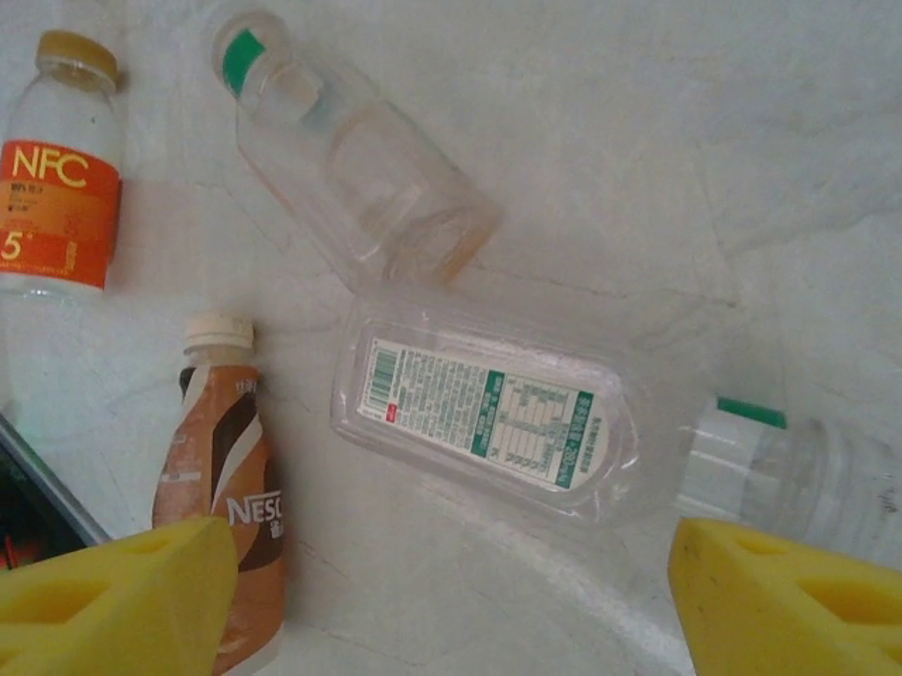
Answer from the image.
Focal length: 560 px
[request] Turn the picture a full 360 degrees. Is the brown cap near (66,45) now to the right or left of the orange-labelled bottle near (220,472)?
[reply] left
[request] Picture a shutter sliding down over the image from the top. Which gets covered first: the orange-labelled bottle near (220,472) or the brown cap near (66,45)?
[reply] the brown cap
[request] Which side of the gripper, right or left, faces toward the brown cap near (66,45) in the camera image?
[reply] left
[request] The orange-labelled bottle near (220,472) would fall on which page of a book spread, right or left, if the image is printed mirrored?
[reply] right
